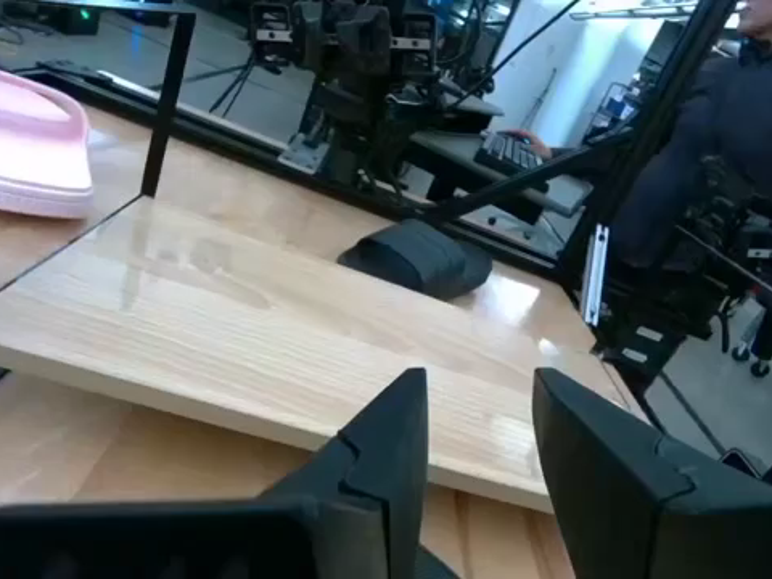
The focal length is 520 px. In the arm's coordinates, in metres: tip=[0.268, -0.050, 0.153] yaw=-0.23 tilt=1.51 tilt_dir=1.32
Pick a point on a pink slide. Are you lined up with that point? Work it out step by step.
Pink slide: pixel (29, 176)
Where the gripper would land if it went straight down: below the image
Gap right in the image ≈ -0.268 m
Gap up in the image ≈ 0.274 m
Image right, in the arm's axes = (cos(yaw), sin(yaw)) = (cos(-0.23), sin(-0.23)) = (0.974, -0.228)
Image up, in the arm's axes = (-sin(yaw), cos(yaw)) = (0.228, 0.974)
Move = gap right * image right + gap up * image up = -0.268 * (0.974, -0.228) + 0.274 * (0.228, 0.974) = (-0.199, 0.328) m
New position = tip + move = (0.268, -0.050) + (-0.199, 0.328) = (0.069, 0.278) m
Distance to move = sqrt((-0.199)^2 + 0.328^2) = 0.384 m
Lined up (within 0.02 m)? 0.384 >= 0.02, so no
